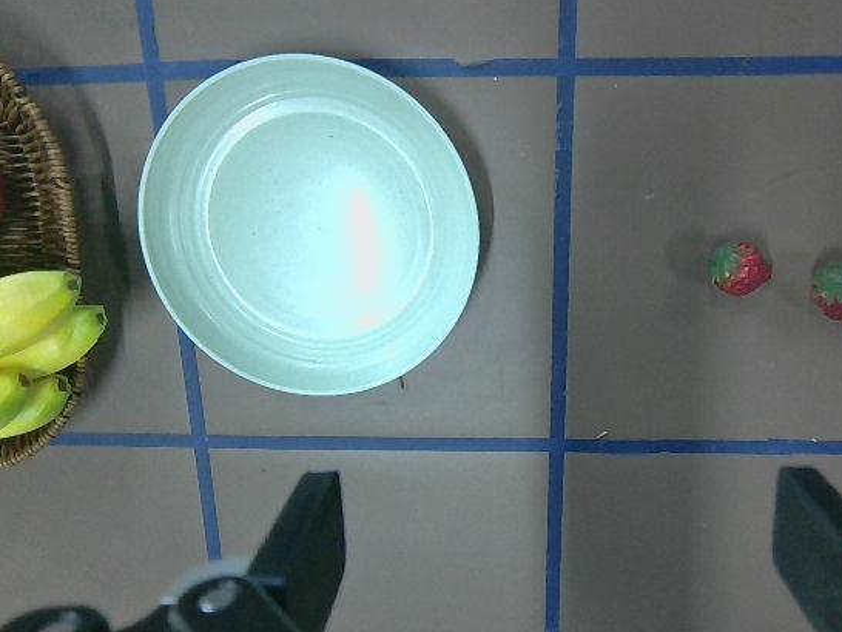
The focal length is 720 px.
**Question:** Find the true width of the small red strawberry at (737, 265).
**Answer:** About 3.0 cm

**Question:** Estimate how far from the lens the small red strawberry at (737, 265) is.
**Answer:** About 41.0 cm

